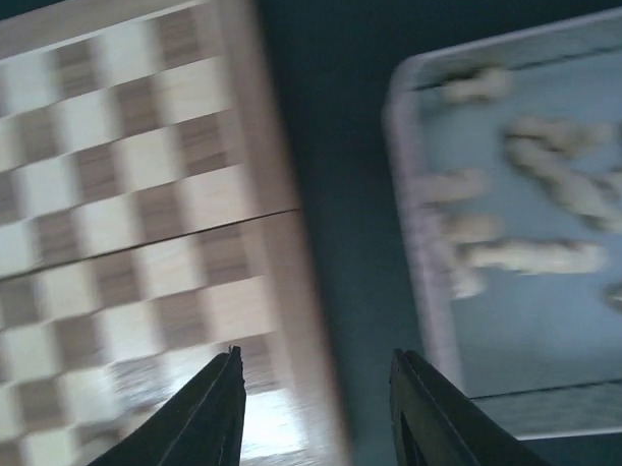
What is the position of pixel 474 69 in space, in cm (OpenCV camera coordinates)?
(8.2, -8.2, 20.0)

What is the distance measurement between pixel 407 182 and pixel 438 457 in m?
0.147

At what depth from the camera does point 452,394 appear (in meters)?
0.068

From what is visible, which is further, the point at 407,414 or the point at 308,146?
the point at 308,146

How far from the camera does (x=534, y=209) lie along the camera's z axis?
211 millimetres

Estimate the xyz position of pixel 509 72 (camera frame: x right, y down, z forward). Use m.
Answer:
(0.106, -0.086, 0.212)

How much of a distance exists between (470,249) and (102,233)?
0.194m

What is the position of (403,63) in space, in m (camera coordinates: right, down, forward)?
(0.052, -0.094, 0.221)

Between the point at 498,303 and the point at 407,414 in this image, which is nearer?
the point at 407,414

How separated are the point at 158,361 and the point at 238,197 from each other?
0.318 ft

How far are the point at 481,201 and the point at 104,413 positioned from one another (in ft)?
0.765

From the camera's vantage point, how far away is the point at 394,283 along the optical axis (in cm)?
22.2

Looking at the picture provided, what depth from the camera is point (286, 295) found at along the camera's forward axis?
0.202 meters

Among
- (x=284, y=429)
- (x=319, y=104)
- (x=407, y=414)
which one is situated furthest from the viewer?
(x=319, y=104)

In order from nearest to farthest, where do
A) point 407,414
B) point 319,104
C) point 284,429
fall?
point 407,414 → point 284,429 → point 319,104

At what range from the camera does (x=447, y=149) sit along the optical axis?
0.707 ft

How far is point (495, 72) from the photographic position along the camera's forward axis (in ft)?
0.649

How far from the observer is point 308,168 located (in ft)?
0.744

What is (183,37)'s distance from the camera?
0.209 meters

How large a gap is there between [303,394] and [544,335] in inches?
5.12

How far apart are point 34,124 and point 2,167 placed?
3.0 cm

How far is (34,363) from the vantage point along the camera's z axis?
0.710 feet
